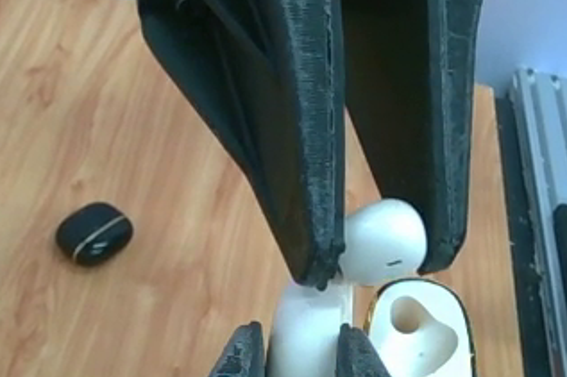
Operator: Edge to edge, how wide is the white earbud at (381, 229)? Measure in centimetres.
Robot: 1.5
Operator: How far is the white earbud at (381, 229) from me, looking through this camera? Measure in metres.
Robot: 0.136
